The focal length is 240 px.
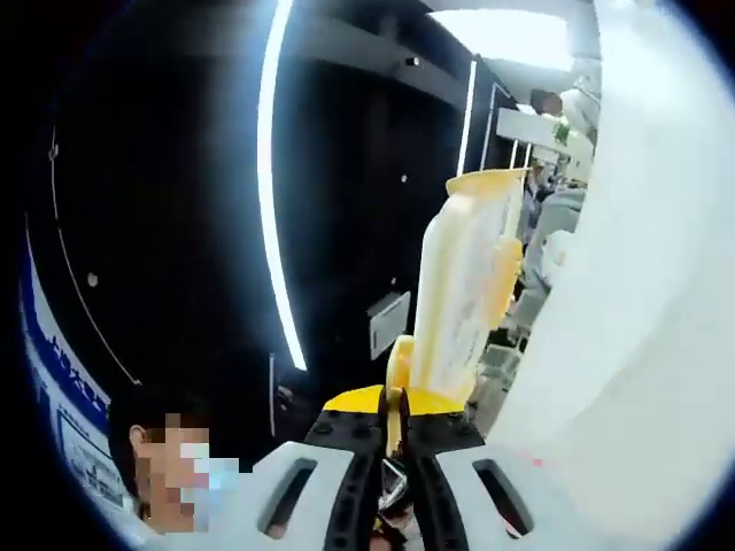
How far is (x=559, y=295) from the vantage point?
744 millimetres

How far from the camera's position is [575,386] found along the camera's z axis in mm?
255

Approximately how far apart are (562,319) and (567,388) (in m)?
0.347

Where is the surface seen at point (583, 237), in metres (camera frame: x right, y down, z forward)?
(0.643, -0.144, 0.617)

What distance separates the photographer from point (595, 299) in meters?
0.333

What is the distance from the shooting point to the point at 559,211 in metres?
1.039

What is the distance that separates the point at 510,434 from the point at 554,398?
200 millimetres

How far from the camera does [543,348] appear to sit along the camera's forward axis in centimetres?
63.7

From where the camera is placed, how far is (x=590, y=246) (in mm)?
490

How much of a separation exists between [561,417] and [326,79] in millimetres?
2723

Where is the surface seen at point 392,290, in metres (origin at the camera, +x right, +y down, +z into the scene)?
(0.016, 0.170, 3.813)

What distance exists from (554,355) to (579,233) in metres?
0.561

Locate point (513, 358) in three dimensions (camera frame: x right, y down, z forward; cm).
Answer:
(153.6, 98.6, 267.0)

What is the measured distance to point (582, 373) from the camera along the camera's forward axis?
9.95 inches

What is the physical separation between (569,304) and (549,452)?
1.531 ft

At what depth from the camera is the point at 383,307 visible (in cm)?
363.4

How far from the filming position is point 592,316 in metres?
0.320
